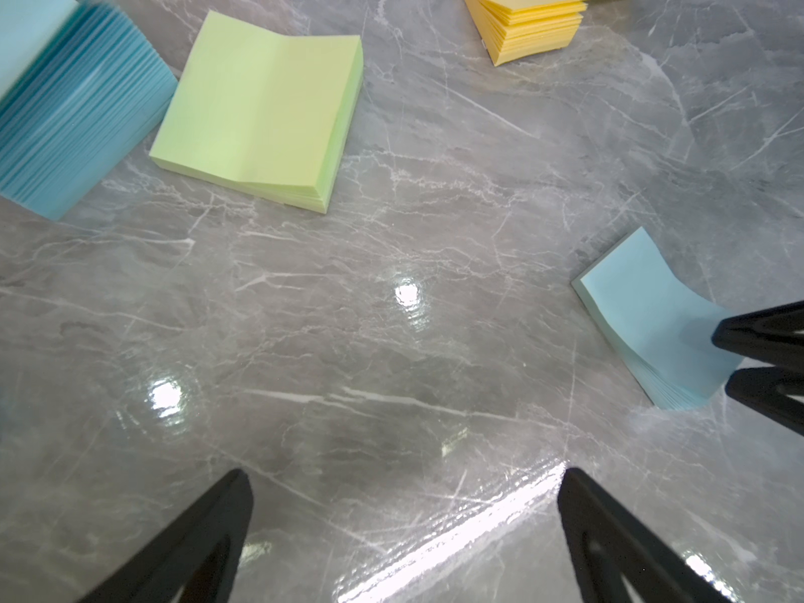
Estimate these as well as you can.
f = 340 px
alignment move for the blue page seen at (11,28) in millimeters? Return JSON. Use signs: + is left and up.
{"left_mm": 165, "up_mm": 118}
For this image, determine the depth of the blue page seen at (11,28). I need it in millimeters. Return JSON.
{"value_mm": 140}
